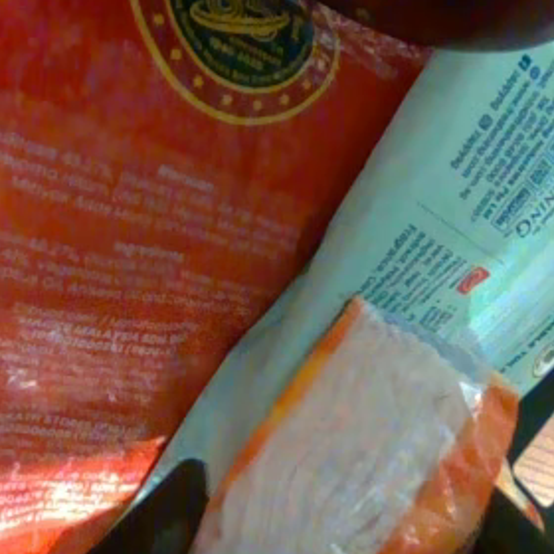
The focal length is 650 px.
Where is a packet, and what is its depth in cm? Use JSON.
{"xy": [345, 511], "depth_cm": 7.1}
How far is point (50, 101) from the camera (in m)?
0.066
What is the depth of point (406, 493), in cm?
7.1
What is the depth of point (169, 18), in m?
0.069
